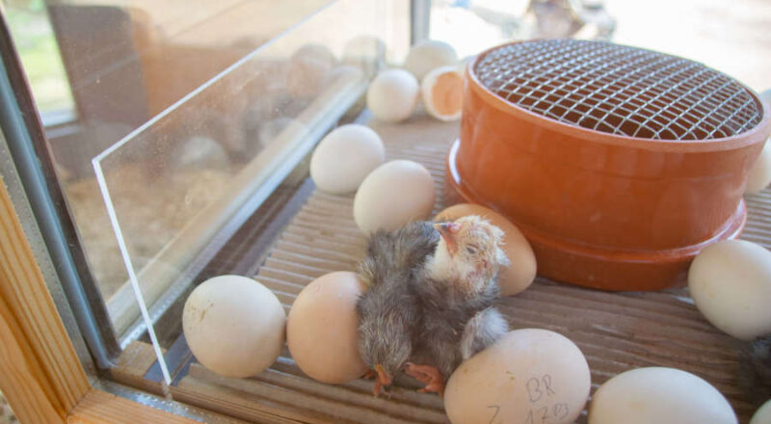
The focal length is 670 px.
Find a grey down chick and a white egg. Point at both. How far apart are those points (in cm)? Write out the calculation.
Grey down chick: pixel (457, 301), depth ≈ 27.7 cm
White egg: pixel (233, 326), depth ≈ 27.7 cm
Difference across the image ≈ 9.3 cm
Depth difference = 27.7 − 27.7 = 0.0 cm
Straight-line distance = √(difference across the image² + depth difference²) = √(9.3² + 0.0²) = 9.3 cm
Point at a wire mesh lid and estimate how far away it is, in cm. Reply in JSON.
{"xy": [618, 89], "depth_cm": 35.4}
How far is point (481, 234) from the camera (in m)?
0.27
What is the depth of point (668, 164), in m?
0.30
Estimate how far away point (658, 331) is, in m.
0.32
